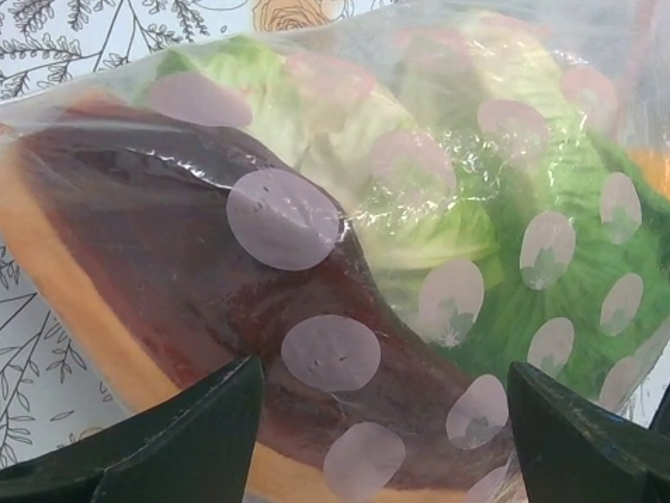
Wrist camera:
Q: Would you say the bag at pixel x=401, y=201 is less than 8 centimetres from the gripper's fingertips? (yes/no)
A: Yes.
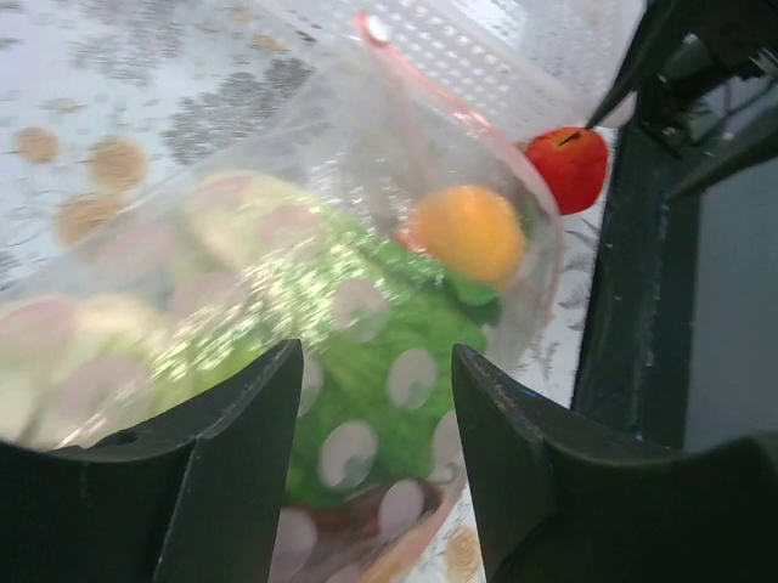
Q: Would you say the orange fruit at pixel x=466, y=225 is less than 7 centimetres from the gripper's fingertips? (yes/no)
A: No.
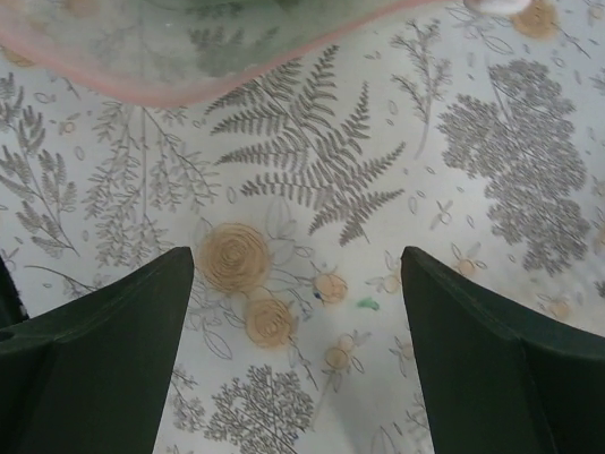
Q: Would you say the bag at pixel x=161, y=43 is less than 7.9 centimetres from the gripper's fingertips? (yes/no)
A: No.
